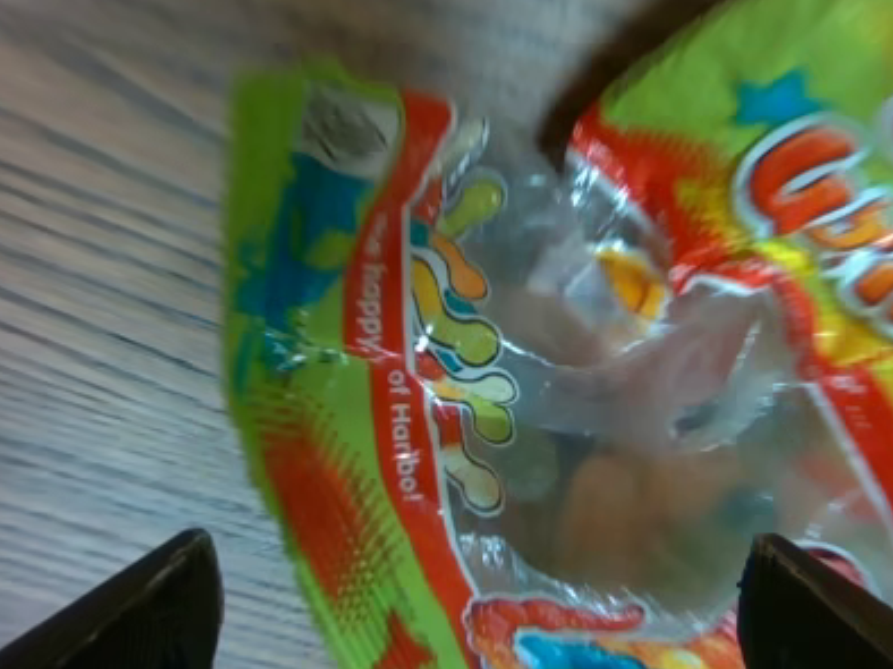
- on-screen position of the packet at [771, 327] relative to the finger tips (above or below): above
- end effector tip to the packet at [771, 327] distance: 0.064 meters
